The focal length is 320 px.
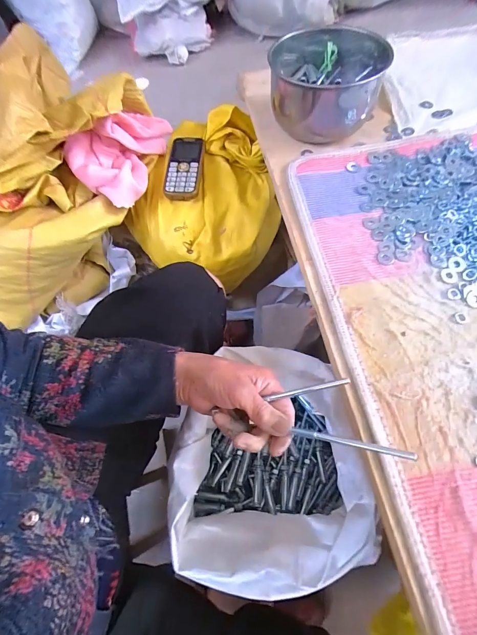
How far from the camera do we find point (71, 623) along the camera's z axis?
0.224 meters

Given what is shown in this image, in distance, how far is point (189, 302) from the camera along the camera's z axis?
0.439 m

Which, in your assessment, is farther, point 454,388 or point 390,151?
point 390,151

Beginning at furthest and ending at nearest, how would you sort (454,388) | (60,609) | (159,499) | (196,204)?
1. (159,499)
2. (196,204)
3. (454,388)
4. (60,609)

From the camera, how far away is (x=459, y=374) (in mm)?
320

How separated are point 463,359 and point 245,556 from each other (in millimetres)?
311

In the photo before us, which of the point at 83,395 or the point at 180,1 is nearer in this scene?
the point at 83,395

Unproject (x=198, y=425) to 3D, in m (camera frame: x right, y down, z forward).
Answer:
(-0.053, 0.143, 0.428)

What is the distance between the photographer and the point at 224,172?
1.791ft

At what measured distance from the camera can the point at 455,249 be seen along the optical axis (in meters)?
0.385

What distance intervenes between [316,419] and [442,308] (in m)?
0.266

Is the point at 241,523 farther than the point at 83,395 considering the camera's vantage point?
Yes

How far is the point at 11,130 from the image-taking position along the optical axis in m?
0.407

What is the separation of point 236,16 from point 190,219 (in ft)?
4.552

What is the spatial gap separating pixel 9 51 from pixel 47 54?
24.8 cm

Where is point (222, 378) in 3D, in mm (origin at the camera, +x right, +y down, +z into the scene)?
(-15, 58, 310)

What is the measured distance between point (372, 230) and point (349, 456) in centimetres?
27.8

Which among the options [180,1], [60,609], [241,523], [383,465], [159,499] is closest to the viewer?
[60,609]

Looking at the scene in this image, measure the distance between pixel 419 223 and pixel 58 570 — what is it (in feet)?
1.622

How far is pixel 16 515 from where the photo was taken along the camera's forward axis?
223 millimetres

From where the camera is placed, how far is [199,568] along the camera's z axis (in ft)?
1.157

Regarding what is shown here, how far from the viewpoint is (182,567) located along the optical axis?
0.356 metres

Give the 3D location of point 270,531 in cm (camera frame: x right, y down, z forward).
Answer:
(3.8, 24.8, 37.5)
